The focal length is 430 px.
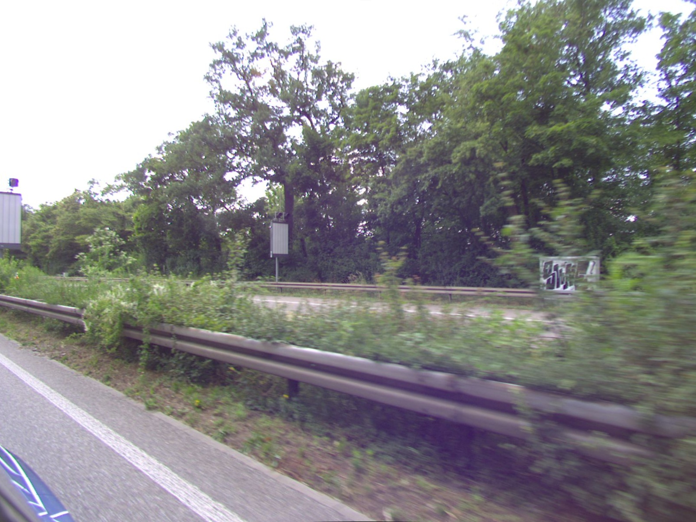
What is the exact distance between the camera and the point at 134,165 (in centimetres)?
3981

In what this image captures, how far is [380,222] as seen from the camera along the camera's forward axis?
2557 centimetres

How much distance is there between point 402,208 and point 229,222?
18714 mm

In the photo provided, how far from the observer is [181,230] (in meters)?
40.3

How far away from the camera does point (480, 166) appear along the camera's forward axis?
16812 mm

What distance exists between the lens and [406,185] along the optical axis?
19.9 metres

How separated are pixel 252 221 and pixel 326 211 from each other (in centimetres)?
775

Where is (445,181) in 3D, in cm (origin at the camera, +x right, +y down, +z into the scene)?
(445, -352, 1961)

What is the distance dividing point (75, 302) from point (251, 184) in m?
20.0

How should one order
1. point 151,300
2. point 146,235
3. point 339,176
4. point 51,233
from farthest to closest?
1. point 51,233
2. point 146,235
3. point 339,176
4. point 151,300

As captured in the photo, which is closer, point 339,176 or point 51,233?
point 339,176

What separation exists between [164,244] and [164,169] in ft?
42.8

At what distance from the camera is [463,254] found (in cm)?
2118

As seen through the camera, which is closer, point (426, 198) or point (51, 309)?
point (51, 309)

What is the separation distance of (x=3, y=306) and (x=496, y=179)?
60.4 ft

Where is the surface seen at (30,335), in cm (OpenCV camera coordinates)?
(-669, 153, 949)

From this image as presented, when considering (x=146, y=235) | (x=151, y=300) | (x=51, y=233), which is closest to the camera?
(x=151, y=300)

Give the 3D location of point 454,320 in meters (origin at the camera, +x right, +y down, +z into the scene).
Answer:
(3.20, 1.74, 12.84)

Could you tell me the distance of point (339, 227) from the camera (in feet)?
107

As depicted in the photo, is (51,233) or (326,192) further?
(51,233)

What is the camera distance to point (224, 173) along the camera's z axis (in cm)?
3108

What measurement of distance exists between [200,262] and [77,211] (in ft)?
95.8

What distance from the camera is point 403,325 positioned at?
39.8ft
